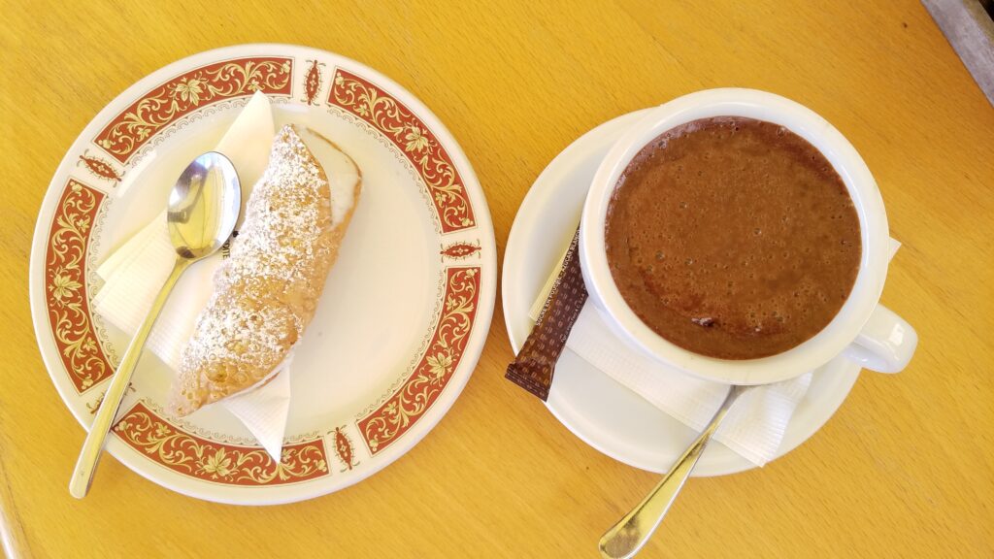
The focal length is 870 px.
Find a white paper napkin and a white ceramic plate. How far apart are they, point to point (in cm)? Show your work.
White paper napkin: pixel (687, 391), depth: about 36.4 cm
White ceramic plate: pixel (364, 308), depth: about 38.7 cm
Offset in the image plane: about 14.3 cm
Depth offset = 38.7 - 36.4 = 2.3 cm
Distance = sqrt(offset in the image plane^2 + depth offset^2) = sqrt(14.3^2 + 2.3^2) = 14.5 cm
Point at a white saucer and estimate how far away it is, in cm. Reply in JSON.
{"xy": [582, 380], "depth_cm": 36.6}
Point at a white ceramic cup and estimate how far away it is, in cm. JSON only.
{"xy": [857, 312], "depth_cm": 30.3}
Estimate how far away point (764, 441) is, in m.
0.358
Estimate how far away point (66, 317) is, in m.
0.377
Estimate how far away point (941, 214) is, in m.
0.392
